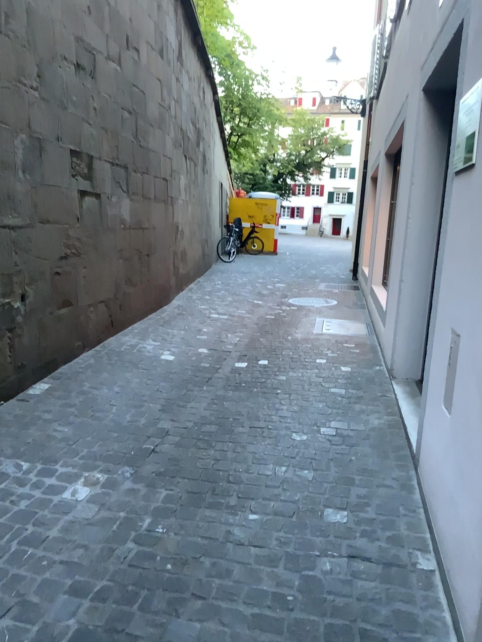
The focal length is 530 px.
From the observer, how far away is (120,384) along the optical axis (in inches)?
150

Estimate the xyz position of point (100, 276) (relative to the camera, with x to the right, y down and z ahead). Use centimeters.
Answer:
(-125, -34, 476)

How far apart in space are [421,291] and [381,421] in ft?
3.24

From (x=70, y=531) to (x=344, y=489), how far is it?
1212mm

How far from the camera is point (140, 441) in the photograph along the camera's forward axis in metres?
2.94

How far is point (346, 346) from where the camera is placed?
4961 mm

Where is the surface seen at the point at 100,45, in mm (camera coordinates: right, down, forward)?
(-1238, -2387, 4727)

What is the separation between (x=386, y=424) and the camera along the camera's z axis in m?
3.21

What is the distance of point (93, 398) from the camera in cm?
351

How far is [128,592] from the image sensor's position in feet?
5.95

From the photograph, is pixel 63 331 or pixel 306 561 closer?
pixel 306 561

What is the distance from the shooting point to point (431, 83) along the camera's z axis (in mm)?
2766

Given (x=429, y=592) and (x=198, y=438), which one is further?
(x=198, y=438)

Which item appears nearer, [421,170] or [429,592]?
[429,592]

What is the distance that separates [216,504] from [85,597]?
71 centimetres

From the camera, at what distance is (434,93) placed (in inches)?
109

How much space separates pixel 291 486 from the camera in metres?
2.50

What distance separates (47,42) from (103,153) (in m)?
1.12

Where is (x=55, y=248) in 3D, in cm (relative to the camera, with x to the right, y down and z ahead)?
(-136, -48, 392)

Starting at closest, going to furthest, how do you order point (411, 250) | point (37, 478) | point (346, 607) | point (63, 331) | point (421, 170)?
point (346, 607) → point (37, 478) → point (421, 170) → point (411, 250) → point (63, 331)

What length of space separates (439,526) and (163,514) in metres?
1.11

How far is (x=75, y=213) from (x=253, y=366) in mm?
1879

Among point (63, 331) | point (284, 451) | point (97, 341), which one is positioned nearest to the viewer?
point (284, 451)
